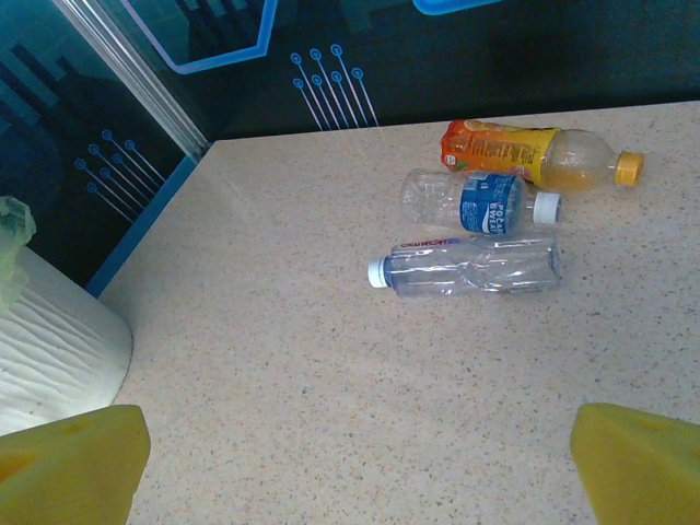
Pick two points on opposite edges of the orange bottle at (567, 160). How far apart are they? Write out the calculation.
Actual size ≈ 20.1 cm
Edges: (441, 150), (641, 167)
Size in the image = sqrt((641 - 441)^2 + (167 - 150)^2) = 201 px
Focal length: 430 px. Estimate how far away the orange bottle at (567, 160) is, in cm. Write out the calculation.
Distance from the camera = focal length * actual size / size in the image = 430 * 20.1 / 201 = 43.0 cm
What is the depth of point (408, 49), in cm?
56.2
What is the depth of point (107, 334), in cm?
55.0
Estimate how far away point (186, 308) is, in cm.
59.1
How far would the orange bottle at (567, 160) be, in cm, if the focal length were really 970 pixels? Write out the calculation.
Distance from the camera = focal length * actual size / size in the image = 970 * 20.1 / 201 = 97.0 cm
